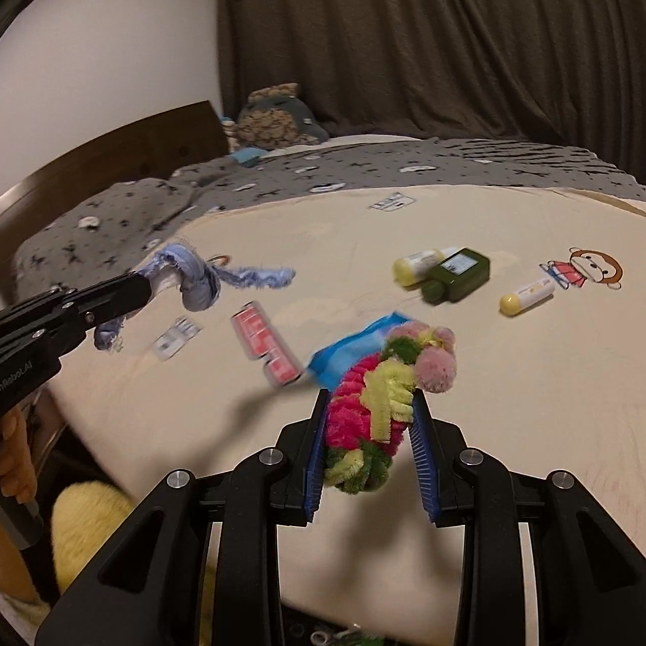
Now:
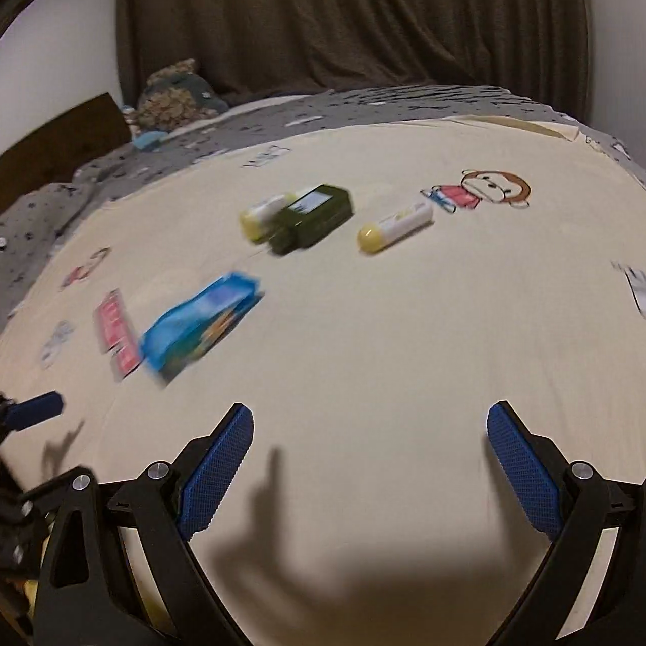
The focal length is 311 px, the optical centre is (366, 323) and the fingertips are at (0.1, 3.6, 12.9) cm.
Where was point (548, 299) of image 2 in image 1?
[632, 368]
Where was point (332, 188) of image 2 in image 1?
[475, 253]
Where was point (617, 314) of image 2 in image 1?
out of view
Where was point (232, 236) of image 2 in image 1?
[380, 278]
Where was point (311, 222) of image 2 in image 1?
[462, 282]
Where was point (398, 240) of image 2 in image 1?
[529, 308]
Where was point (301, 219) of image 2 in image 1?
[454, 278]
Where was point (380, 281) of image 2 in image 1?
[519, 341]
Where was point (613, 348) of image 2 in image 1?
out of view
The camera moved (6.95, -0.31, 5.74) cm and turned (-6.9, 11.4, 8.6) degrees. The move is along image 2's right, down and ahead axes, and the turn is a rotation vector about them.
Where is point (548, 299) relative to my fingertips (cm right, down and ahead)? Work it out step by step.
In image 1: (632, 368)
Lens distortion: too large to triangulate
Depth ≈ 17.4 cm
Right of the camera ≈ 11.7 cm
Down from the camera ≈ -1.6 cm
From the fingertips = (right, down, depth) - fingertips = (11.7, -1.6, 17.4) - (0.1, 3.6, 12.9) = (11.6, -5.2, 4.5) cm
Would closing now pinch that exact spot? no
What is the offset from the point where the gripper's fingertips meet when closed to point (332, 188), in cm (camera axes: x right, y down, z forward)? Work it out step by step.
In image 1: (475, 253)
Lens distortion: too large to triangulate
Depth ≈ 26.3 cm
Right of the camera ≈ -3.1 cm
Down from the camera ≈ -12.3 cm
From the fingertips = (right, down, depth) - fingertips = (-3.1, -12.3, 26.3) - (0.1, 3.6, 12.9) = (-3.2, -15.9, 13.4) cm
Would closing now pinch that exact spot? no
